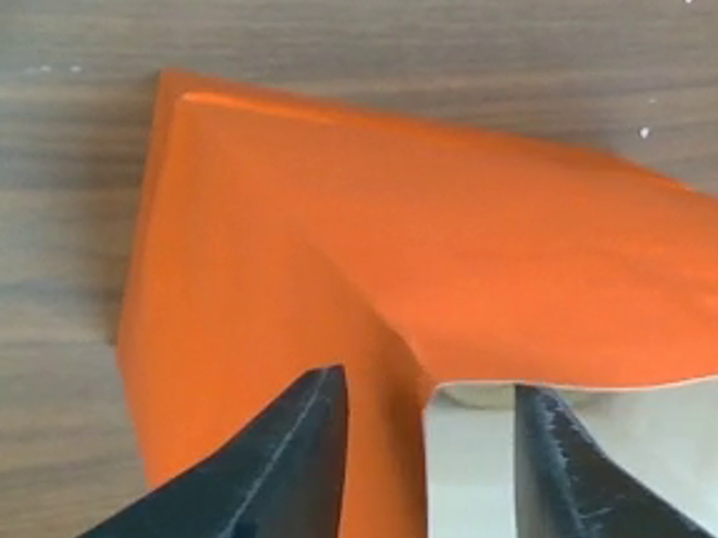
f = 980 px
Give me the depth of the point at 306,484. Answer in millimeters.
approximately 112 millimeters
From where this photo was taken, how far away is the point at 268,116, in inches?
approximately 13.0 inches
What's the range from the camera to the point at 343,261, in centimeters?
approximately 19.1 centimeters
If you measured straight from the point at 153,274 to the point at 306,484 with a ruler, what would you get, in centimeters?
approximately 24.2 centimeters
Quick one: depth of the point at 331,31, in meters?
approximately 0.380 meters
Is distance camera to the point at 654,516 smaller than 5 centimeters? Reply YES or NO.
NO
